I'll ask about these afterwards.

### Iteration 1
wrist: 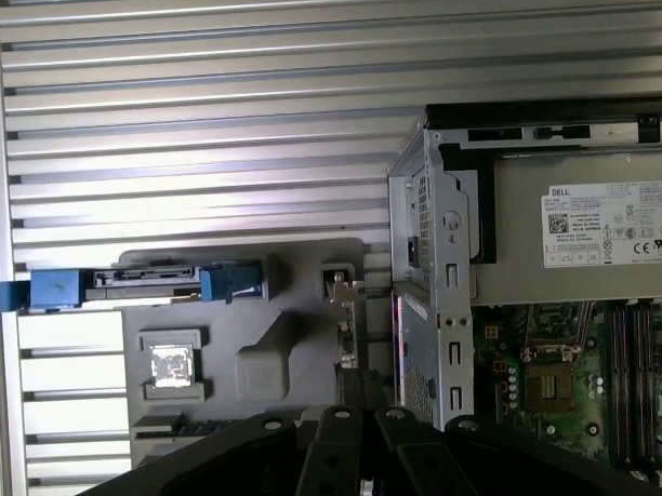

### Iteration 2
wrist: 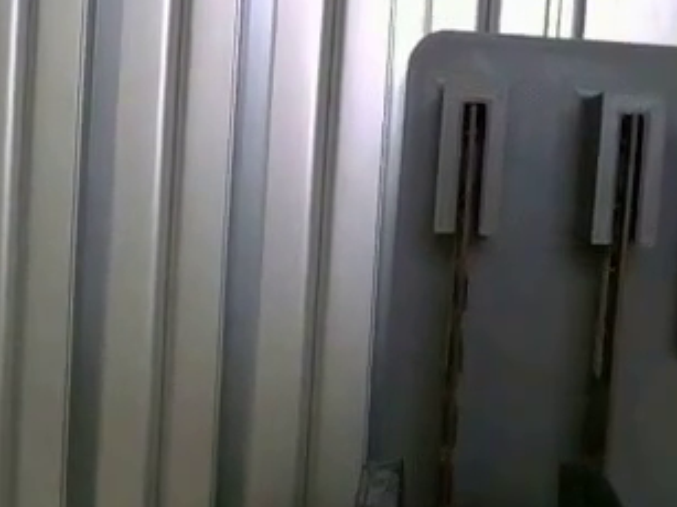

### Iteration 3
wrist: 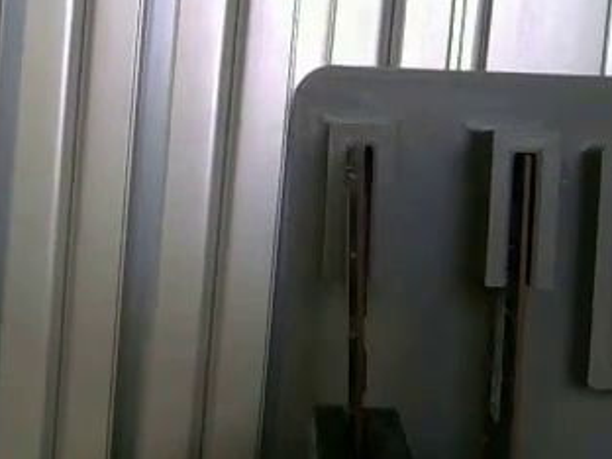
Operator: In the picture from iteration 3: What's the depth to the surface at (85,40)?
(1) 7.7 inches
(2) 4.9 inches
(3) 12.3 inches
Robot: (1)
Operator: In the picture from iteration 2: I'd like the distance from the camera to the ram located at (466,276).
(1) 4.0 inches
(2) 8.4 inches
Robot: (2)
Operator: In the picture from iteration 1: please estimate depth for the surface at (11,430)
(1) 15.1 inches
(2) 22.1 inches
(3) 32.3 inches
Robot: (1)
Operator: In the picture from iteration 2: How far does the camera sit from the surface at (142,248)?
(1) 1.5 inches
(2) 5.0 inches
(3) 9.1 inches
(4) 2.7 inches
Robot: (3)
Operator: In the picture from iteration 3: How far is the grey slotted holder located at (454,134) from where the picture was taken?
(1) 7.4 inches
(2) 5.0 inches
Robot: (1)
